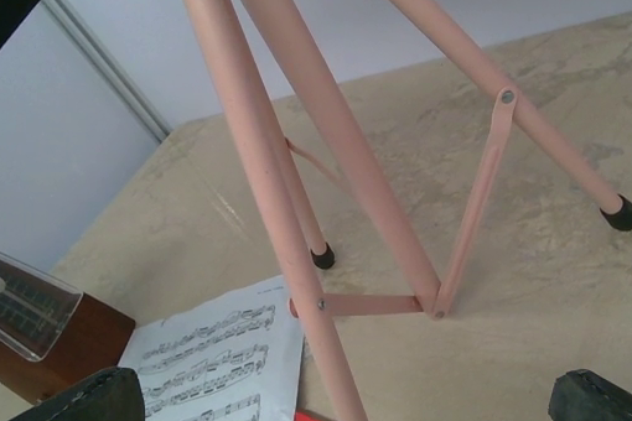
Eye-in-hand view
If we cropped this photo down to only its right half, would the brown metronome still be in it?
Answer: no
Pushing the brown metronome leftward: does that bring it nearer the image centre?
Answer: no
